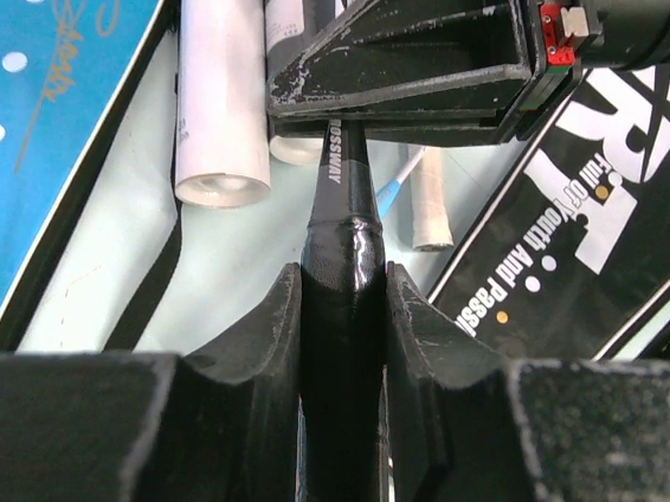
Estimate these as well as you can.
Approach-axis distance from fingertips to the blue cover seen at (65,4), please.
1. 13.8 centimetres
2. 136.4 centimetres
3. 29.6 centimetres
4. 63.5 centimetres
3.
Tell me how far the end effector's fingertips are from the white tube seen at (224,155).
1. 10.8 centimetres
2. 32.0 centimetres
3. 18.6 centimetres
3.
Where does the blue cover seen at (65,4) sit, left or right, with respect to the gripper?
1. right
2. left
2.
